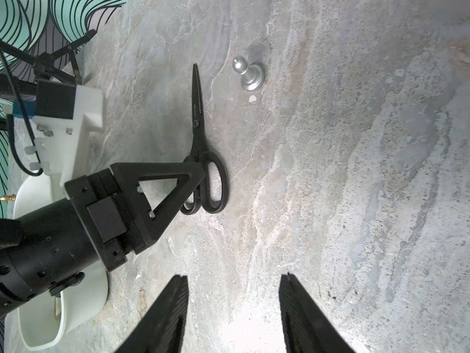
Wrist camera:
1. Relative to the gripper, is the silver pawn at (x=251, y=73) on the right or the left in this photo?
right
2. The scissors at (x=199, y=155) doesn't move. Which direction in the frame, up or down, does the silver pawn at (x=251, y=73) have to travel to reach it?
down
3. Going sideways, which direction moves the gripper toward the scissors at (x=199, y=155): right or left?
left
